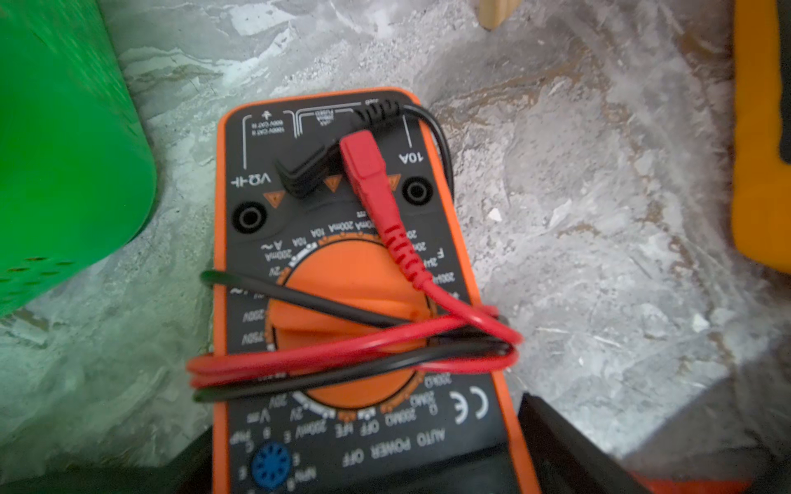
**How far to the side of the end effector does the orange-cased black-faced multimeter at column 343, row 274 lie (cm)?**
left 1.2

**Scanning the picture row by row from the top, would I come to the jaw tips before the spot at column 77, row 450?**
yes

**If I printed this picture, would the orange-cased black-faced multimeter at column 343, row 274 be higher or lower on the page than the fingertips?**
higher

